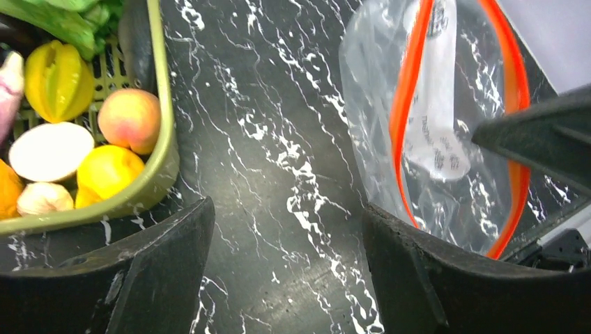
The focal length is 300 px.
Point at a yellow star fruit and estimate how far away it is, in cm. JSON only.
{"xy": [59, 79], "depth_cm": 33.2}
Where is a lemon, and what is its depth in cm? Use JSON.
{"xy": [106, 170], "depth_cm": 29.6}
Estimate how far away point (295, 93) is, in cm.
45.0
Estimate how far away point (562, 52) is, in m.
0.541
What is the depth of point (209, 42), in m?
0.443
